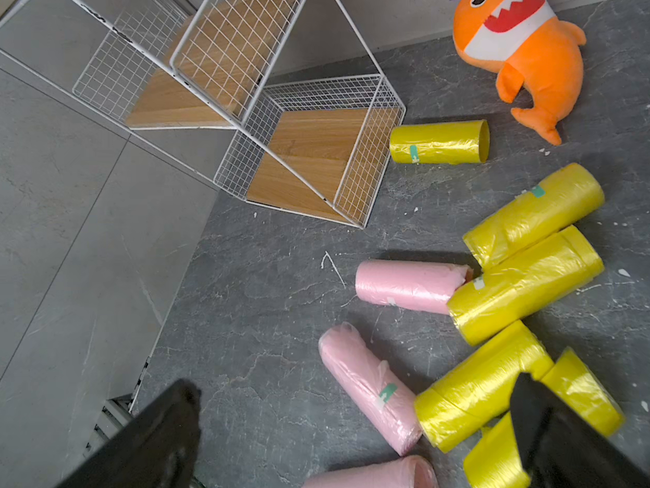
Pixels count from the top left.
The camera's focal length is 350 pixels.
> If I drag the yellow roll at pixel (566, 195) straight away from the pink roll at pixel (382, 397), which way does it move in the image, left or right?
Right
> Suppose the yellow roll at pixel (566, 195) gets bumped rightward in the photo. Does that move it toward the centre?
No
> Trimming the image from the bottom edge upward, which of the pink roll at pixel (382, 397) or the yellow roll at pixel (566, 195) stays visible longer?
The yellow roll
